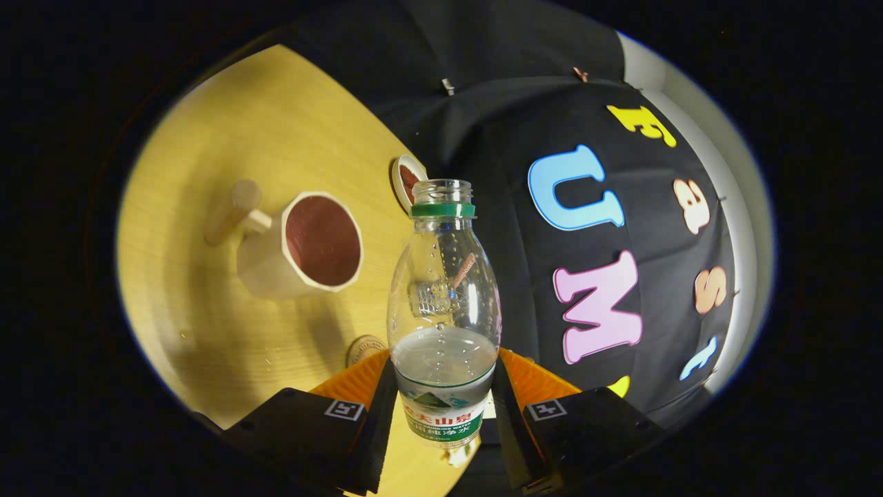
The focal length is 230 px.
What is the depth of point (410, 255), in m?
0.102
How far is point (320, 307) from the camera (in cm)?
23.6
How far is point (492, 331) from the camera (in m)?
0.104
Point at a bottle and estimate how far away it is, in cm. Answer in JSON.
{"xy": [443, 309], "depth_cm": 9.6}
